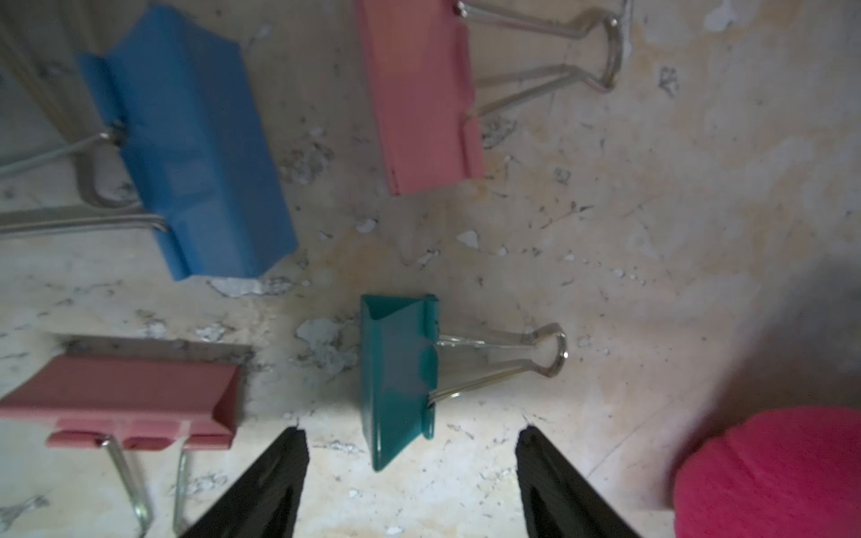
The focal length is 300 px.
> Would you say the end effector should go up or down, in its camera view, to point directly at the small teal fold-back binder clip seen at x=402, y=337? Answer in a sentence.
To aim directly at the small teal fold-back binder clip seen at x=402, y=337, the end effector must shift, in its own camera frame, up.
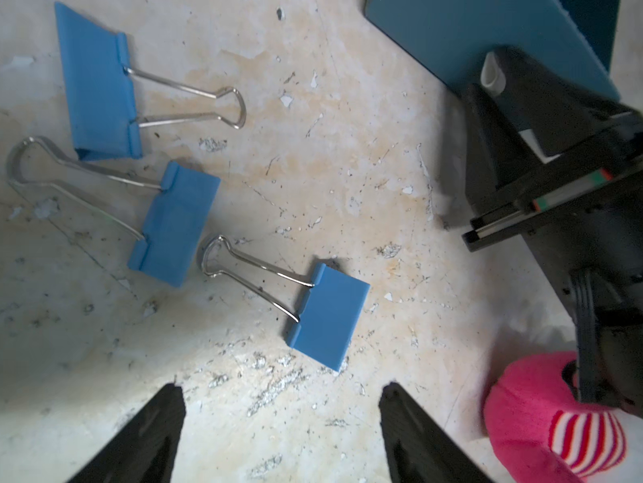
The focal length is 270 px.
> Would you say the end effector should go up or down, in its camera view, to point directly at the blue binder clip seen at x=168, y=235? Answer in a sentence.
To aim directly at the blue binder clip seen at x=168, y=235, the end effector must shift, in its own camera frame, up.
